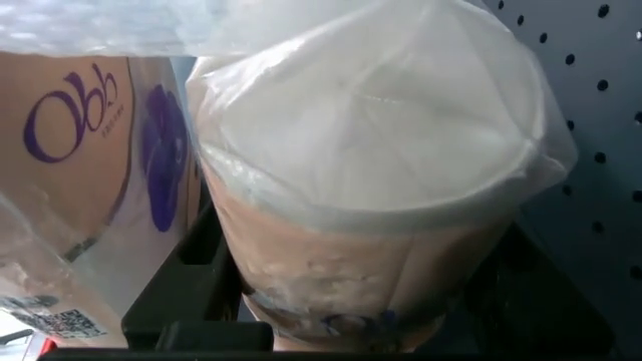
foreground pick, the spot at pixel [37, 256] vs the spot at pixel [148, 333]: The spot at pixel [148, 333]
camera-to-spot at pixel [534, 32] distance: 8.5 in
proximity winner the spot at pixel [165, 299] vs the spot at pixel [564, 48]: The spot at pixel [165, 299]
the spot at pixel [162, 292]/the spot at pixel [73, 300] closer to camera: The spot at pixel [162, 292]
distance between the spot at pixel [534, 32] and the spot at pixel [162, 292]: 10.0 in
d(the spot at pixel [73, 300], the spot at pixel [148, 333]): 3.8 in
